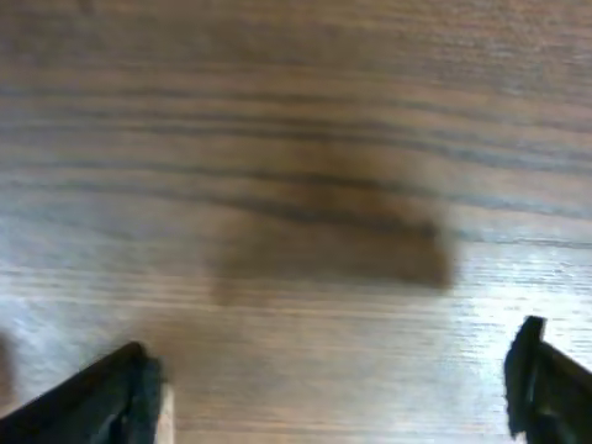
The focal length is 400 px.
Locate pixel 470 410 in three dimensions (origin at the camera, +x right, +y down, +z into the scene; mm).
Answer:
(56, 61, 126)

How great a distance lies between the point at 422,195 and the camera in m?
0.104

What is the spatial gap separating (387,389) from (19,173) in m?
0.119

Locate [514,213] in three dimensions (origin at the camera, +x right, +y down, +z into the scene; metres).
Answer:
(0.059, -0.002, 0.106)

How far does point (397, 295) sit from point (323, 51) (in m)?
0.068

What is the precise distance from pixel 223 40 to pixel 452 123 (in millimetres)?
58

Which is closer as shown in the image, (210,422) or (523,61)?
(523,61)

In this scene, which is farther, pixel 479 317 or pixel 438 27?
pixel 479 317

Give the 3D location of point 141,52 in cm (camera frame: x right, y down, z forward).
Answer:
(-3.5, -3.9, 9.3)

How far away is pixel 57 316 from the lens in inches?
4.49

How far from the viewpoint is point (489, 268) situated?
0.111m

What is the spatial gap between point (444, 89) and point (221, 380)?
10.2cm

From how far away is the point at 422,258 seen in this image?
109 millimetres

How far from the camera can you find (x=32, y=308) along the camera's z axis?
0.113m

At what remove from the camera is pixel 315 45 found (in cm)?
9.2

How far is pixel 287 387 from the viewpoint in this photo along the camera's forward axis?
12.3 cm

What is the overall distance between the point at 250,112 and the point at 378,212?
4.1cm

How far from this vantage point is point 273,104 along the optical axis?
0.097 metres

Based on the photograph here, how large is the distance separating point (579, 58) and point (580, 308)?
0.233ft

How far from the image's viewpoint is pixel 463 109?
0.097 metres

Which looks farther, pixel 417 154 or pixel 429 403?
pixel 429 403
